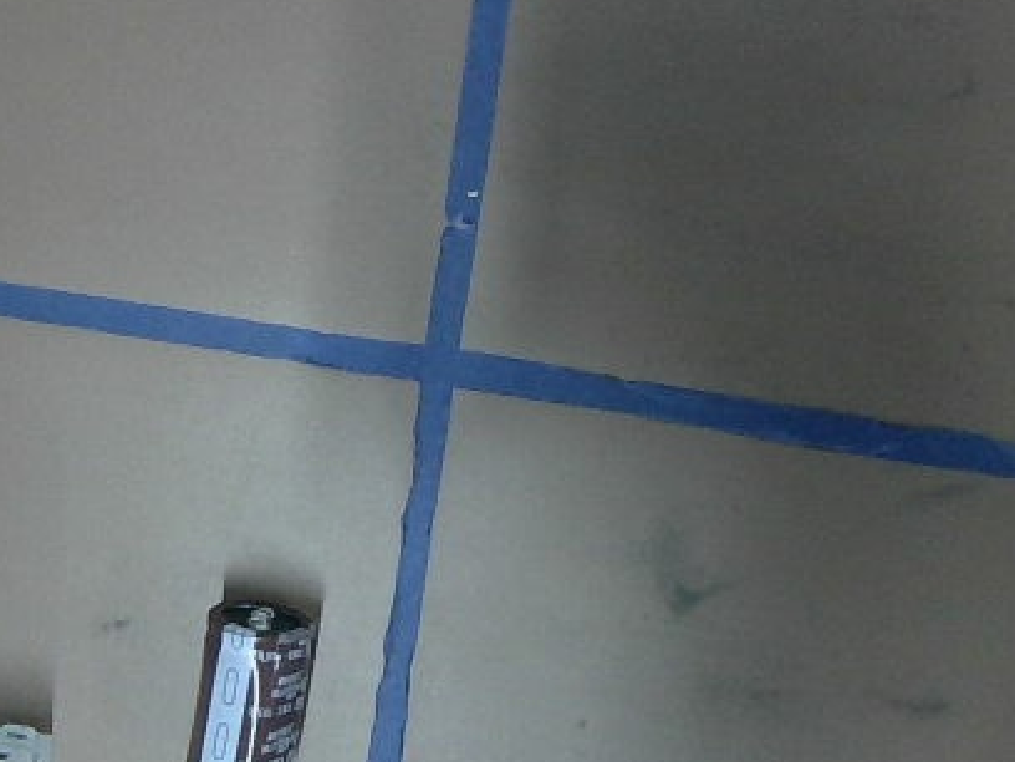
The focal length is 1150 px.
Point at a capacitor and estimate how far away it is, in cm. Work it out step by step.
Location: (252, 705)
Opposite edges: (198, 696), (304, 711)
Apparent span = √((304 − 198)² + (711 − 696)²) = 107 px
Physical span ≈ 3.0 cm
Distance from the camera = focal length × physical span / apparent span = 1150 × 3.0 / 107 = 32.2 cm
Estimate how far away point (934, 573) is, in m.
0.329
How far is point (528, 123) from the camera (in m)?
0.315
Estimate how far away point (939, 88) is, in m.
0.307
